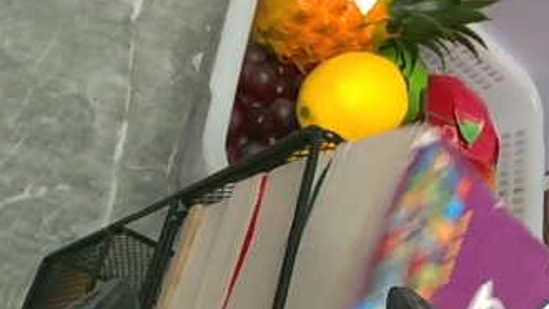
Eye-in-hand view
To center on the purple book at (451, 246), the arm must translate right.
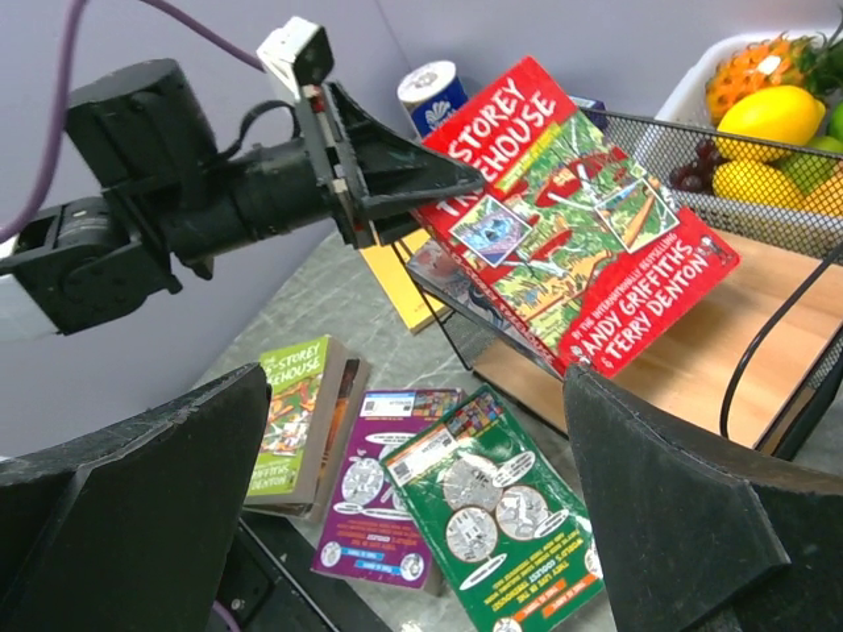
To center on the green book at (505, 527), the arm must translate right.
